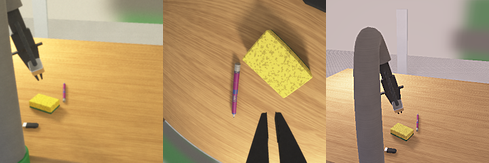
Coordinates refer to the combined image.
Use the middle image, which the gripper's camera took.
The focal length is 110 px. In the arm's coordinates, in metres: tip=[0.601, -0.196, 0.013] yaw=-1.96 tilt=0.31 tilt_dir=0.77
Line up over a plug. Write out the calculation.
Plug: at (321, 5)
Going straight down, the gripper lands at: (280, 81)
Offset right in the picture: about 0.053 m
Offset up in the picture: about 0.114 m
Picture right, in the arm's axes = (cos(yaw), sin(yaw)) = (cos(-1.96), sin(-1.96)) = (-0.379, -0.925)
Picture up, in the arm's axes = (-sin(yaw), cos(yaw)) = (0.925, -0.379)
Move = offset right * picture right + offset up * picture up = 0.053 * (-0.379, -0.925) + 0.114 * (0.925, -0.379) = (0.085, -0.092) m
New position = tip + move = (0.601, -0.196) + (0.085, -0.092) = (0.686, -0.288) m
Length of the move = sqrt(0.085^2 + (-0.092)^2) = 0.125 m
Lined up to begin with (within 0.02 m)? 0.125 >= 0.02, so no
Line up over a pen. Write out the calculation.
Pen: at (235, 87)
Going straight down, the gripper lands at: (280, 81)
Offset right in the picture: about -0.085 m
Offset up in the picture: about -0.034 m
Picture right, in the arm's axes = (cos(yaw), sin(yaw)) = (cos(-1.96), sin(-1.96)) = (-0.379, -0.925)
Picture up, in the arm's axes = (-sin(yaw), cos(yaw)) = (0.925, -0.379)
Move = offset right * picture right + offset up * picture up = -0.085 * (-0.379, -0.925) + (-0.034) * (0.925, -0.379) = (0.001, 0.092) m
New position = tip + move = (0.601, -0.196) + (0.001, 0.092) = (0.602, -0.104) m
Length of the move = sqrt(0.001^2 + 0.092^2) = 0.092 m
Lined up to begin with (within 0.02 m)? 0.092 >= 0.02, so no
